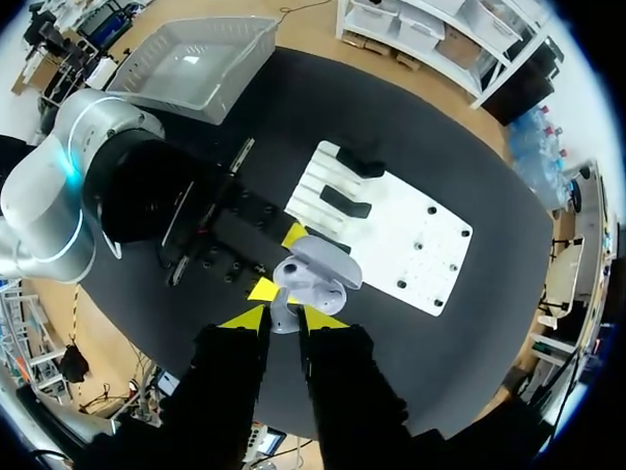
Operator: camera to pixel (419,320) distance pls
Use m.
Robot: Approximately 0.303 metres
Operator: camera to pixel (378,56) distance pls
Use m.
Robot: Approximately 1.130 metres
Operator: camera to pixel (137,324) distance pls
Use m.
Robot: Approximately 0.287 metres
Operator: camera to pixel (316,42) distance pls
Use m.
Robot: Approximately 1.130 metres
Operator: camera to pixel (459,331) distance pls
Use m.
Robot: Approximately 0.303 metres
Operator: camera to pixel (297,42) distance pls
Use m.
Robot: Approximately 1.128 metres
